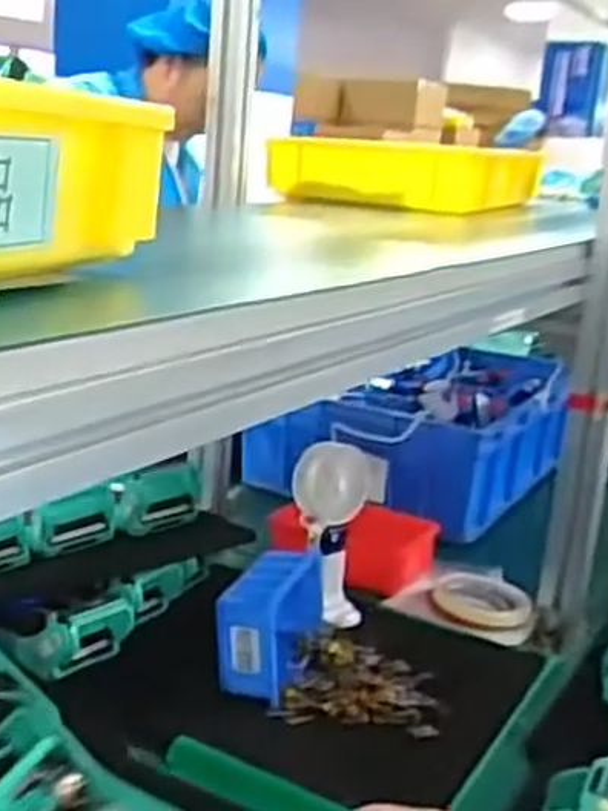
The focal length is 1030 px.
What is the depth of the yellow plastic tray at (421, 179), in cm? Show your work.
Edge pixels: (266, 168), (537, 186)
True size ≈ 36.9 cm
Size in pixels = √((537 − 266)² + (186 − 168)²) = 272 px
Depth = focal length × true size ÷ size in pixels = 1030 × 36.9 ÷ 272 = 139.7 cm
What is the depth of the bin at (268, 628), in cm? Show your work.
Edge pixels: (270, 550), (270, 706)
True size ≈ 14.1 cm
Size in pixels = 706 − 550 = 156 px
Depth = focal length × true size ÷ size in pixels = 1030 × 14.1 ÷ 156 = 93.1 cm
